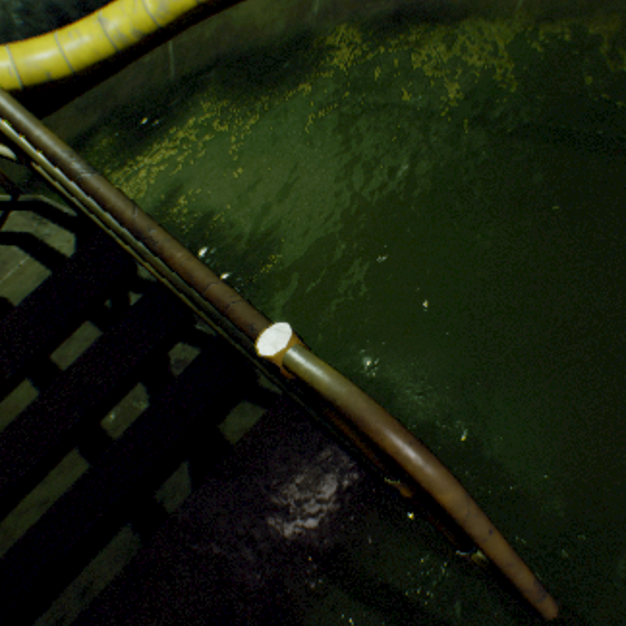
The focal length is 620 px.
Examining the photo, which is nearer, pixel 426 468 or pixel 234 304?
pixel 426 468

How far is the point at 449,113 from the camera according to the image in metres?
3.27

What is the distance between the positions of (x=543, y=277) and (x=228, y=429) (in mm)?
1347

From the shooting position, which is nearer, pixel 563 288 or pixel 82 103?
pixel 563 288

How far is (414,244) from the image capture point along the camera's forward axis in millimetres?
2913

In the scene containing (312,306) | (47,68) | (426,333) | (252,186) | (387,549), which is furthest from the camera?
(47,68)

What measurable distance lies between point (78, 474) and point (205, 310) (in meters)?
0.85

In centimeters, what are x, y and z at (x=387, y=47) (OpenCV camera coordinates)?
(50, -173, 399)

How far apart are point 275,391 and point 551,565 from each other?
99 centimetres

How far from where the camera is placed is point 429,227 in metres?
2.94

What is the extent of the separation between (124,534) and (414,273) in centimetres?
158

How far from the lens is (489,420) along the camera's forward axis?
213 centimetres

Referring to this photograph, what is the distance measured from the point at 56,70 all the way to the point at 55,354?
433 cm

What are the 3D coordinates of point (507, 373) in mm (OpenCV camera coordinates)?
(717, 223, 2210)

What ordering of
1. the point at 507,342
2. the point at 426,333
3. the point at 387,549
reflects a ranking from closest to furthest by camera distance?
the point at 387,549
the point at 507,342
the point at 426,333

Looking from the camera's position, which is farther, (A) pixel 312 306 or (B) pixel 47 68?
(B) pixel 47 68

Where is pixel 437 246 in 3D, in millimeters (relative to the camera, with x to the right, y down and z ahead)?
(586, -309, 2823)

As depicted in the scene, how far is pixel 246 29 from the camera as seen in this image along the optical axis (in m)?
5.19

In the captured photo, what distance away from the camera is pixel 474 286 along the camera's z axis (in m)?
2.55

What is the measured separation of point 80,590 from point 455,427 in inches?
51.6

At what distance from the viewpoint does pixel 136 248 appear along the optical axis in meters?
1.63

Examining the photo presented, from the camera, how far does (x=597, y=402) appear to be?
1962mm

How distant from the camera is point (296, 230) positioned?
3.49 meters
